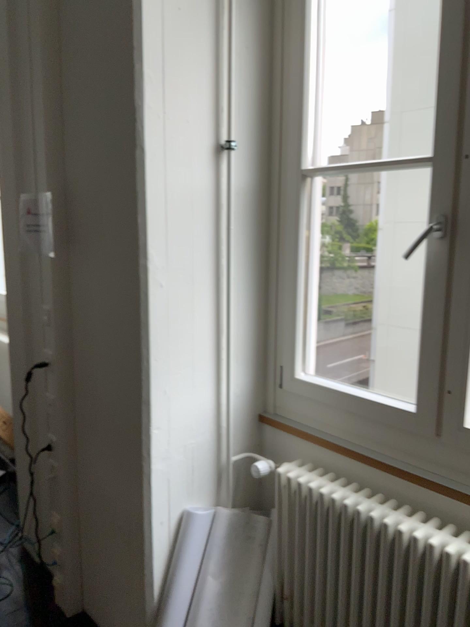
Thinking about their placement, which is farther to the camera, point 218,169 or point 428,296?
point 218,169

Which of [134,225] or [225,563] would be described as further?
[225,563]

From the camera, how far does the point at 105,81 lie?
174cm

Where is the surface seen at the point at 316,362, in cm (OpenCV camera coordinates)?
(33, 23, 215)

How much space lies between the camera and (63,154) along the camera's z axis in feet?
6.37

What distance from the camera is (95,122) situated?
5.94 feet

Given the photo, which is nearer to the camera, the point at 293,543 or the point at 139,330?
the point at 139,330

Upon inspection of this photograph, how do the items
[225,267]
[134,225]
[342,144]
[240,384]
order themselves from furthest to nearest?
1. [342,144]
2. [240,384]
3. [225,267]
4. [134,225]

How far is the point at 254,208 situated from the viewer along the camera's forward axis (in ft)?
6.12

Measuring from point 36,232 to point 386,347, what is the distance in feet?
7.38

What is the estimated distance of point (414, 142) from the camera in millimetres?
1766

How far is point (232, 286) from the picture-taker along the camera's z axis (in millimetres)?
1836

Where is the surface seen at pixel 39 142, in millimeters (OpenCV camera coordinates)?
(-795, -671, 2152)

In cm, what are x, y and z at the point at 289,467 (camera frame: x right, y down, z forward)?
(19, 56, 185)

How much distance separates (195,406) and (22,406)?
1252mm

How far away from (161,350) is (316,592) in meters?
0.96

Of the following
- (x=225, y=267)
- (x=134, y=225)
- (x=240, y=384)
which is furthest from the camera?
(x=240, y=384)

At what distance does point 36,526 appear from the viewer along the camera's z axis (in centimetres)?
260

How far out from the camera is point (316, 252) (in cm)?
204

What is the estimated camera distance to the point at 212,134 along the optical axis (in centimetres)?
171

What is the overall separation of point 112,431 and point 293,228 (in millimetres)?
1000

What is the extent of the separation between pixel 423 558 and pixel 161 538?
84cm

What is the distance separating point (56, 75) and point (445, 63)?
1.32m
